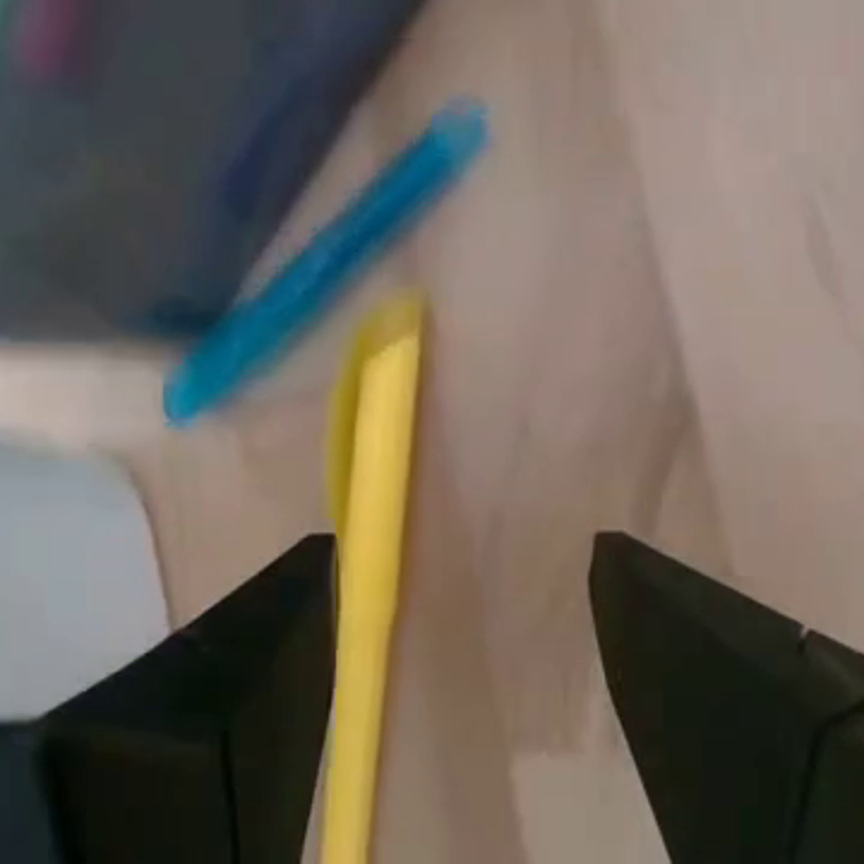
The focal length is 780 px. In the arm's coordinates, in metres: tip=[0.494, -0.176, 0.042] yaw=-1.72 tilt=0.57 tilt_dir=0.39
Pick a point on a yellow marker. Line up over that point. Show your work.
Yellow marker: at (373, 553)
Where the gripper would land: (523, 565)
Error right in the image ≈ -0.028 m
Error up in the image ≈ 0.003 m
Image right, in the arm's axes = (cos(yaw), sin(yaw)) = (cos(-1.72), sin(-1.72)) = (-0.149, -0.989)
Image up, in the arm's axes = (-sin(yaw), cos(yaw)) = (0.989, -0.149)
Move = error right × image right + error up × image up = -0.028 × (-0.149, -0.989) + 0.003 × (0.989, -0.149) = (0.007, 0.027) m
Goal = tip + move = (0.494, -0.176) + (0.007, 0.027) = (0.501, -0.149) m
Length of the move = √(0.007² + 0.027²) = 0.028 m
Already lined up (within 0.02 m)? 0.028 ≥ 0.02, so no
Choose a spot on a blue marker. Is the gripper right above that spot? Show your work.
Blue marker: at (322, 265)
Where the gripper would land: (523, 565)
Error right in the image ≈ -0.037 m
Error up in the image ≈ 0.061 m
Image right, in the arm's axes = (cos(yaw), sin(yaw)) = (cos(-1.72), sin(-1.72)) = (-0.149, -0.989)
Image up, in the arm's axes = (-sin(yaw), cos(yaw)) = (0.989, -0.149)
Move = error right × image right + error up × image up = -0.037 × (-0.149, -0.989) + 0.061 × (0.989, -0.149) = (0.066, 0.028) m
Goal = tip + move = (0.494, -0.176) + (0.066, 0.028) = (0.560, -0.148) m
Length of the move = √(0.066² + 0.028²) = 0.072 m
Lined up (within 0.02 m)? 0.072 ≥ 0.02, so no
